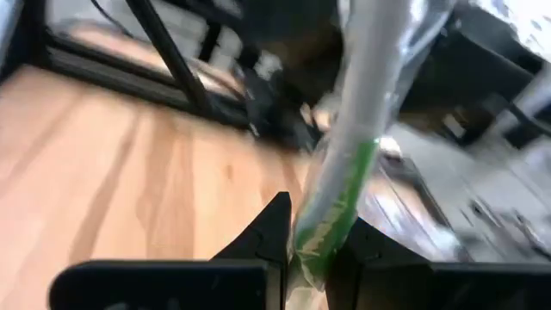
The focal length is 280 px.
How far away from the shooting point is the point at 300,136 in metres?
0.50

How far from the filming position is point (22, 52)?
0.34 metres

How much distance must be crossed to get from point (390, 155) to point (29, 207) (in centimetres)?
64.3

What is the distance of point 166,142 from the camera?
37.8cm

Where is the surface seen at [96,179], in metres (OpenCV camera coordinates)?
(-0.190, 0.025, 0.295)

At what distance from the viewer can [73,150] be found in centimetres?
30.6

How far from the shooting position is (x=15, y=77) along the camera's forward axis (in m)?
0.34

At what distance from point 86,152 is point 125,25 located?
27.2 centimetres

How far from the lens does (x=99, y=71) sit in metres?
0.39

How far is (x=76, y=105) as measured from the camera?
1.144 ft

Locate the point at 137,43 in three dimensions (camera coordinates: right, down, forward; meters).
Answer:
(-0.242, -0.197, 0.485)

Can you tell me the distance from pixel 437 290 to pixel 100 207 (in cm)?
31.2

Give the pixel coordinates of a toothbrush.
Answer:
(344, 173)

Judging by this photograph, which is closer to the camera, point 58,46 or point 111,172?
point 111,172

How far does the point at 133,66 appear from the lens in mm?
423

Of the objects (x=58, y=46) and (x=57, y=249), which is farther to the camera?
(x=58, y=46)

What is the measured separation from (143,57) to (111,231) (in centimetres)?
31.3

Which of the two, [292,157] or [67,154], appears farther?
[292,157]

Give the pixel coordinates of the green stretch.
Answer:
[331,226]
